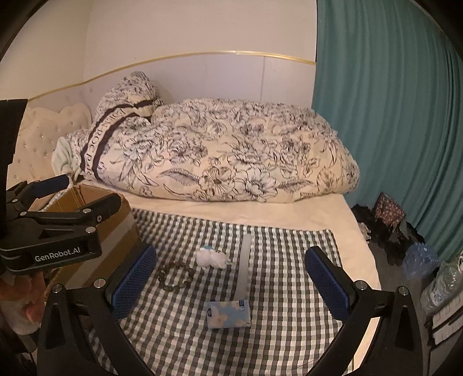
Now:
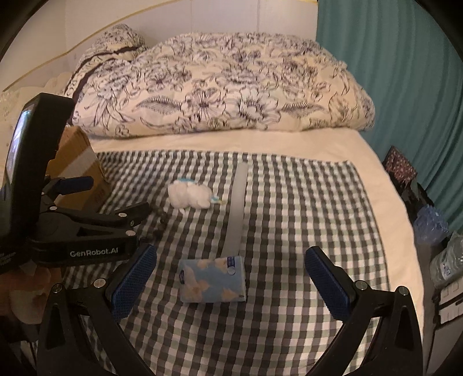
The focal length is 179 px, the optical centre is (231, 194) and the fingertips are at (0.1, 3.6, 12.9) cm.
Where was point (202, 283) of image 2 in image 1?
[223, 315]
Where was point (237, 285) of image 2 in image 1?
[246, 317]
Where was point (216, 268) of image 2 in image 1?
[232, 307]
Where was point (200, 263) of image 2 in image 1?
[221, 304]
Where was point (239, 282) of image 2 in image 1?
[247, 315]
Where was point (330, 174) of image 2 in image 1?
[312, 241]
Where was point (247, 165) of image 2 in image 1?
[250, 236]
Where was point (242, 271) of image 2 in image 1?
[248, 308]
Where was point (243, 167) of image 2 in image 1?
[247, 237]
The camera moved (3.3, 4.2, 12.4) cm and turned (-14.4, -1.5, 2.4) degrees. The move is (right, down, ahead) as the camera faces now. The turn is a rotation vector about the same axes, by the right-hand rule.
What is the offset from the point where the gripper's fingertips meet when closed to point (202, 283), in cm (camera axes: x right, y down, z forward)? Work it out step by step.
Same point in image 1: (223, 315)
Lens distortion: too large to triangulate
Depth by eye ≈ 17.8 cm
Right of the camera ≈ -3.1 cm
Down from the camera ≈ 9.7 cm
Offset = (right, down, depth) - fingertips = (-3.1, 9.7, 17.8) - (0.1, 3.6, 12.9) = (-3.2, 6.1, 4.9) cm
Would closing now pinch that exact spot? no
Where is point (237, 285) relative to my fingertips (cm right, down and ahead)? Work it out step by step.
Same point in image 1: (246, 317)
Lens distortion: too large to triangulate
Depth by eye ≈ 17.4 cm
Right of the camera ≈ 0.7 cm
Down from the camera ≈ 9.7 cm
Offset = (right, down, depth) - fingertips = (0.7, 9.7, 17.4) - (0.1, 3.6, 12.9) = (0.6, 6.1, 4.5) cm
Would closing now pinch that exact spot? no
